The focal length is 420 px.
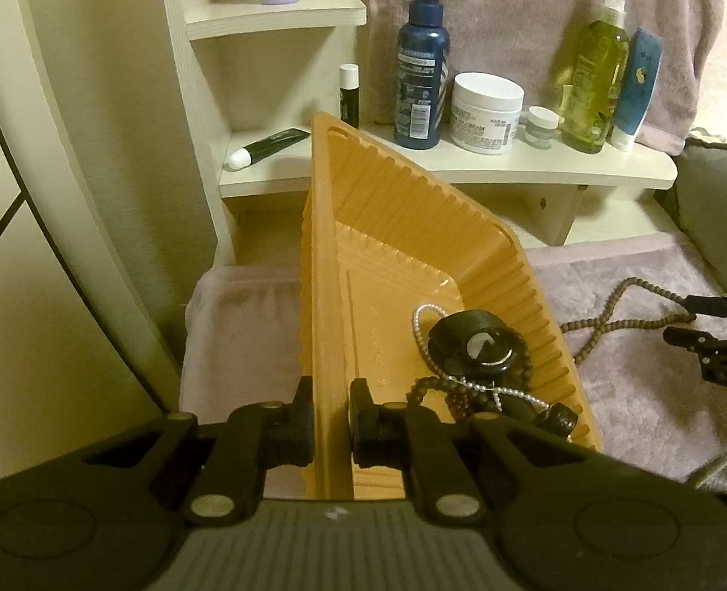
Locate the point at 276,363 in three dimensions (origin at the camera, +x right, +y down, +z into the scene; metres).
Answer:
(-0.067, 0.052, 0.315)

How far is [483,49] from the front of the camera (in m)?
0.325

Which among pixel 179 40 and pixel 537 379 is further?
pixel 537 379

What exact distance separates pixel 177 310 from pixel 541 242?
0.469 metres

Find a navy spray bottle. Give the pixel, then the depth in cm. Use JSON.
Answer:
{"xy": [422, 64], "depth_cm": 29.0}

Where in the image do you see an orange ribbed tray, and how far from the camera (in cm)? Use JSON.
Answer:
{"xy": [403, 221], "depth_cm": 32.3}

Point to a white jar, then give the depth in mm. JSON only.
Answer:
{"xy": [487, 106], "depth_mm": 316}

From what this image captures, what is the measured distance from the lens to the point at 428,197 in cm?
31.5

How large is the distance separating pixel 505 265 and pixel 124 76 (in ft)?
1.261

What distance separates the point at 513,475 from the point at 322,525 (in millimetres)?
35

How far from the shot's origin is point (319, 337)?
0.474 ft

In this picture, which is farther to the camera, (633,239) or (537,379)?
(633,239)

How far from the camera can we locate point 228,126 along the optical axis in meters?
0.343

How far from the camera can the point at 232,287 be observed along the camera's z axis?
1.186 ft

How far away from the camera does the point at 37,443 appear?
1.006 ft

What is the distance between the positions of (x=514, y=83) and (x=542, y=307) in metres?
0.203

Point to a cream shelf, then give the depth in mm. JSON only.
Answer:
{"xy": [543, 171], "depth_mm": 339}

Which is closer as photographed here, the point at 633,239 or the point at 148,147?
the point at 148,147

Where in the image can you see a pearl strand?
(417, 329)

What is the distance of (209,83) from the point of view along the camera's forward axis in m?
0.279

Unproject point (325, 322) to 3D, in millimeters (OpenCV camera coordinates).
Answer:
(-14, 10, 150)

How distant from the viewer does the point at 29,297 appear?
31.7 cm
